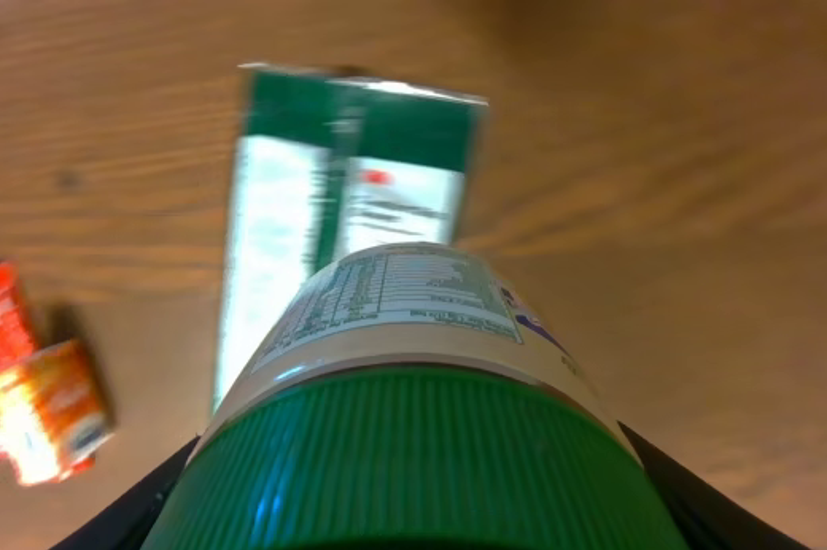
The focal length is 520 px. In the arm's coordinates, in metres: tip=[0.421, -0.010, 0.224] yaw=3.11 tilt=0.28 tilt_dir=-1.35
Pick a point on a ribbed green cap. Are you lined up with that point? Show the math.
Ribbed green cap: at (403, 468)
Where the gripper would land: (424, 280)
Error right in the image ~ 0.003 m
Error up in the image ~ 0.021 m (measured parallel to the ground, though from here the point appears below the landing spot)
Image right, in the arm's axes = (cos(yaw), sin(yaw)) = (cos(3.11), sin(3.11)) = (-1.000, 0.032)
Image up, in the arm's axes = (-sin(yaw), cos(yaw)) = (-0.032, -1.000)
Move = error right * image right + error up * image up = 0.003 * (-1.000, 0.032) + 0.021 * (-0.032, -1.000) = (-0.004, -0.021) m
New position = tip + move = (0.421, -0.010) + (-0.004, -0.021) = (0.417, -0.031) m
Distance to move = sqrt((-0.004)**2 + (-0.021)**2) = 0.021 m
Lined up (within 0.02 m)? 0.021 >= 0.02, so no
